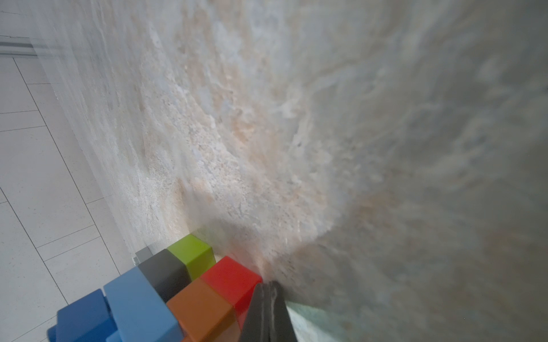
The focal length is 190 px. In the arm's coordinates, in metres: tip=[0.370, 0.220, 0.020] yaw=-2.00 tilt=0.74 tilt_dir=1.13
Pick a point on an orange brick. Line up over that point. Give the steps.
Orange brick: pixel (201, 308)
Going straight down, the gripper lands at: (266, 289)
Offset right in the picture ≈ -0.015 m
Offset up in the picture ≈ 0.000 m
Picture right, in the arm's axes = (cos(yaw), sin(yaw)) = (cos(-2.00), sin(-2.00)) = (-0.416, -0.909)
Picture up, in the arm's axes = (-sin(yaw), cos(yaw)) = (0.909, -0.416)
Move = offset right × picture right + offset up × picture up = -0.015 × (-0.416, -0.909) + 0.000 × (0.909, -0.416) = (0.006, 0.014) m
Goal = tip + move = (0.370, 0.220) + (0.006, 0.014) = (0.376, 0.234) m
Length of the move = √(0.006² + 0.014²) = 0.015 m
Lined up already (within 0.02 m)? 0.015 < 0.02, so yes
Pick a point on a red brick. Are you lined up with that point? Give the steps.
Red brick: pixel (231, 276)
Going straight down, the gripper lands at: (266, 289)
Offset right in the picture ≈ -0.018 m
Offset up in the picture ≈ -0.002 m
Picture right, in the arm's axes = (cos(yaw), sin(yaw)) = (cos(-2.00), sin(-2.00)) = (-0.416, -0.909)
Picture up, in the arm's axes = (-sin(yaw), cos(yaw)) = (0.909, -0.416)
Move = offset right × picture right + offset up × picture up = -0.018 × (-0.416, -0.909) + (-0.002) × (0.909, -0.416) = (0.006, 0.017) m
Goal = tip + move = (0.370, 0.220) + (0.006, 0.017) = (0.376, 0.237) m
Length of the move = √(0.006² + 0.017²) = 0.018 m
Lined up (within 0.02 m)? 0.018 < 0.02, so yes
